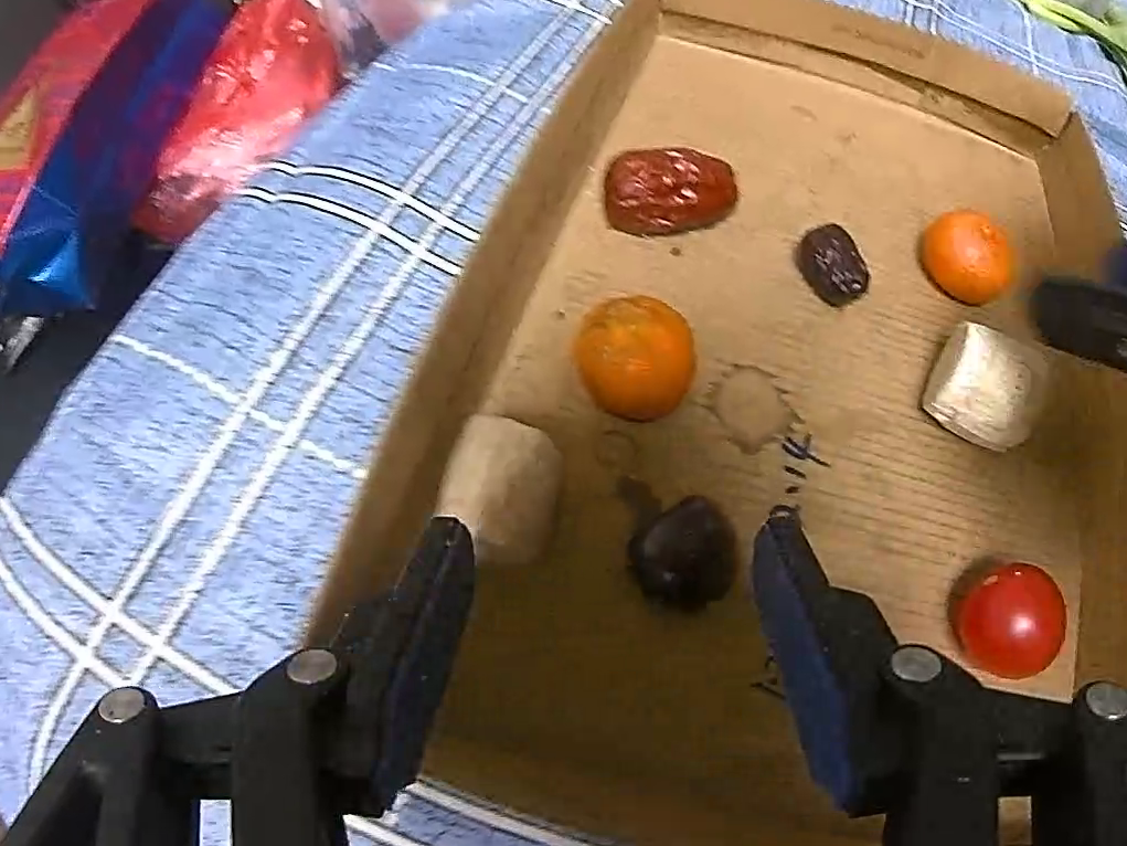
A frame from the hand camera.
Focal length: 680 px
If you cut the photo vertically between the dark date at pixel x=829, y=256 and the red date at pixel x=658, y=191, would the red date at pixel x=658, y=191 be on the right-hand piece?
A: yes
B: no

B

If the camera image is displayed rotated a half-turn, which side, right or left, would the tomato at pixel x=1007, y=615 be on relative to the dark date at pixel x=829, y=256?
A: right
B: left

B

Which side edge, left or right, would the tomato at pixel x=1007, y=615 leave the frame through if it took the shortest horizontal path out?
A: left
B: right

B

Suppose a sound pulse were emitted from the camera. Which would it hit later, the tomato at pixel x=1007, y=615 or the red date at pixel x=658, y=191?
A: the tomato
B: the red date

B

